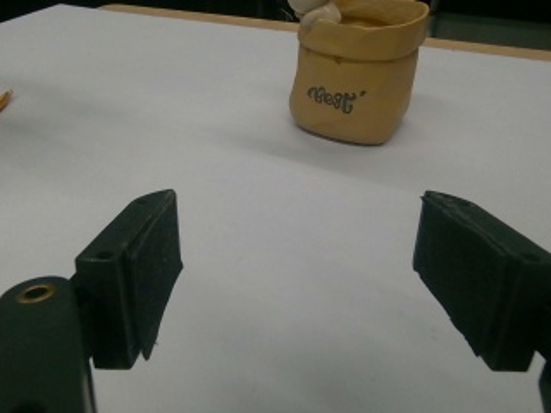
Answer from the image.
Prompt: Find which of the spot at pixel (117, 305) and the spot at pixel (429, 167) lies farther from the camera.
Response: spot at pixel (429, 167)

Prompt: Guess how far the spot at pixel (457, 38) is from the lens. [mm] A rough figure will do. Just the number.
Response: 1488

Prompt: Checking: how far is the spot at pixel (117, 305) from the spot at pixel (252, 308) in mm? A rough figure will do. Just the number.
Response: 102

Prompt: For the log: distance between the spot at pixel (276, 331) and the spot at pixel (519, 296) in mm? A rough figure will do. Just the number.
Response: 102

